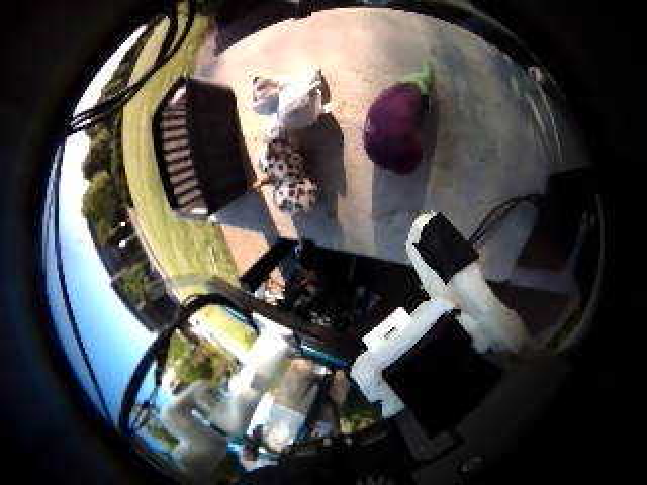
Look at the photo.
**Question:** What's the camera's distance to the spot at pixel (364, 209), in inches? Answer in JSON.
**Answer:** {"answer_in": 12.4}

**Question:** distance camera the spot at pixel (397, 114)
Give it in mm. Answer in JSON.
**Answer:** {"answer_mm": 139}

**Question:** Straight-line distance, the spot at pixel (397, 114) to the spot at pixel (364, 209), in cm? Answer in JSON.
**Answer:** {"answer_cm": 19.5}

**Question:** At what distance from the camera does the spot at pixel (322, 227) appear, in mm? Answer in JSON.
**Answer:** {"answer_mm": 382}

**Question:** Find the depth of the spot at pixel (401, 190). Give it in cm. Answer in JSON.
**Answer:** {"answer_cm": 26.4}

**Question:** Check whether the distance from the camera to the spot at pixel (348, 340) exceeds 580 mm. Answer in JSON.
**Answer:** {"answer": false}

